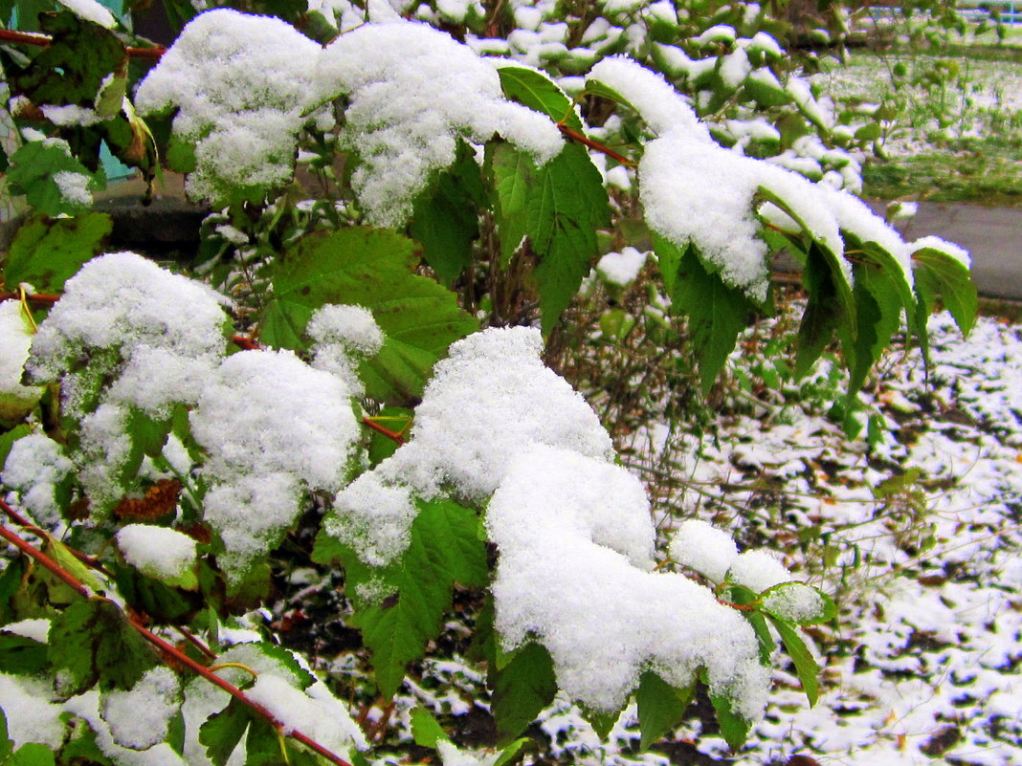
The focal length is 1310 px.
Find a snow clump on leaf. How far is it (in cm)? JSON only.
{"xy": [552, 529], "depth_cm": 40.4}
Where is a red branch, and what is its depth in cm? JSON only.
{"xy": [594, 145], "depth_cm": 48.5}
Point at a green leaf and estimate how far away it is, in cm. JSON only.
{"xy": [373, 290], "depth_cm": 43.1}
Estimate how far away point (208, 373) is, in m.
0.403
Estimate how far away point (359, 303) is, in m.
0.431
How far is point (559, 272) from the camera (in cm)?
47.7
